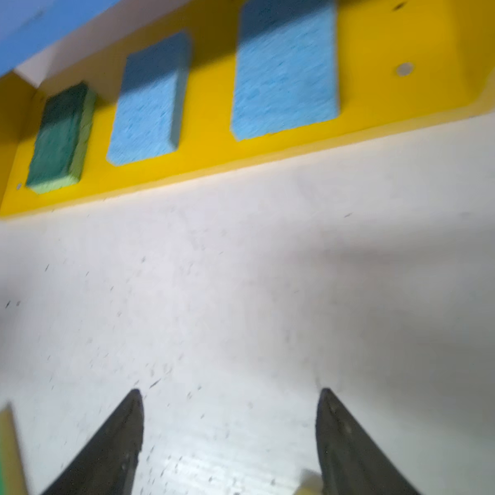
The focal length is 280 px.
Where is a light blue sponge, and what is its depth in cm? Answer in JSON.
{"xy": [287, 71], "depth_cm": 19.8}
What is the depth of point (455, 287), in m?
0.149
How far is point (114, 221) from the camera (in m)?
0.279
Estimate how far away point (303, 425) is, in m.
0.162
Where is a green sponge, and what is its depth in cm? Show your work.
Pixel: (64, 129)
Endpoints: (50, 190), (73, 86)
Apparent size = √((73 - 50)² + (190 - 86)²) = 107 px
Physical size ≈ 11.6 cm
Distance from the camera = focal length · physical size / apparent size = 280 · 11.6 / 107 = 30.4 cm
